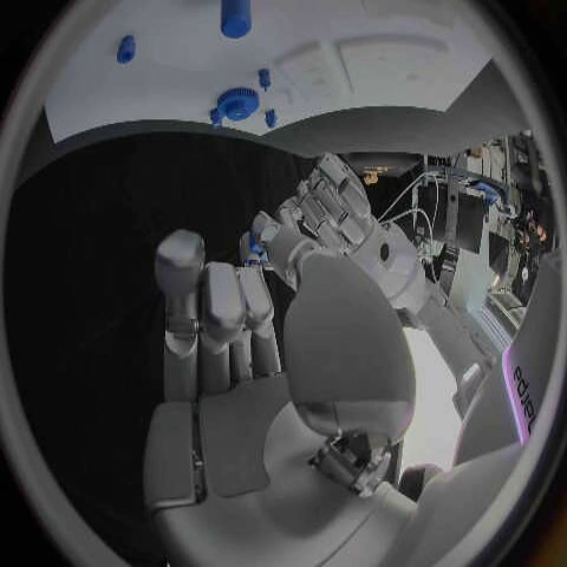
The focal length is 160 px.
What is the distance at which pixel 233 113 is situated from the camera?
0.588ft

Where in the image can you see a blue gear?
(240, 104)

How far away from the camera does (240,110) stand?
17.7cm
